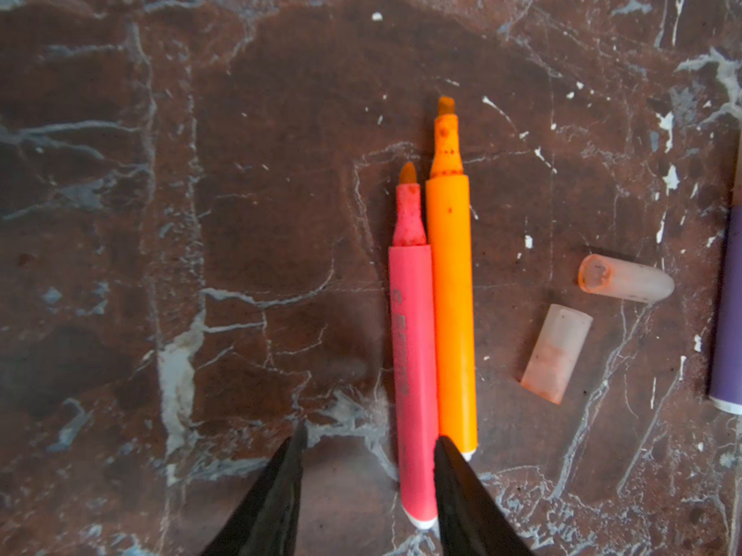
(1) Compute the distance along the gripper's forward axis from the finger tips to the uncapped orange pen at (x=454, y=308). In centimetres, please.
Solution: 3.2 cm
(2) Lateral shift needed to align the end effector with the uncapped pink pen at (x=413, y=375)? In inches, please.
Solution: 0.7 in right
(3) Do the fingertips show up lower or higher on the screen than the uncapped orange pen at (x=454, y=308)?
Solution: lower
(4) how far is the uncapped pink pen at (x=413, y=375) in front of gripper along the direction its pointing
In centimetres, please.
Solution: 2.1 cm
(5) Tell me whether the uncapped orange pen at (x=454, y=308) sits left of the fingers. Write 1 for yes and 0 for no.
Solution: 0
